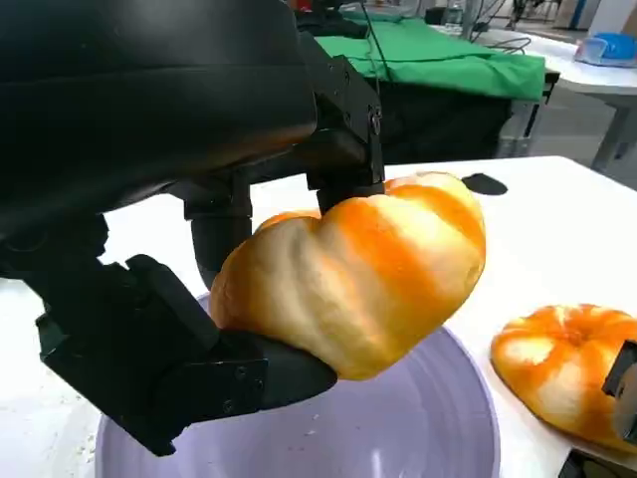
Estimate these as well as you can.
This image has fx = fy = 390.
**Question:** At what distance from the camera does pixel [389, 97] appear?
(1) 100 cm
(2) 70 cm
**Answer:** (2)

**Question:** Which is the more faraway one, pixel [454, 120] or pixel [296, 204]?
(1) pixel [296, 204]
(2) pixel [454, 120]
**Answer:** (2)

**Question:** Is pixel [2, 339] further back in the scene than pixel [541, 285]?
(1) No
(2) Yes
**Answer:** (1)

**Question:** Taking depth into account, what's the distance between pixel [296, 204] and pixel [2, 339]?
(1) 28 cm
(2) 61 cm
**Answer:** (1)

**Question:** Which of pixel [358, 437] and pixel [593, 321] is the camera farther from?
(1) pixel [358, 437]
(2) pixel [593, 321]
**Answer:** (2)

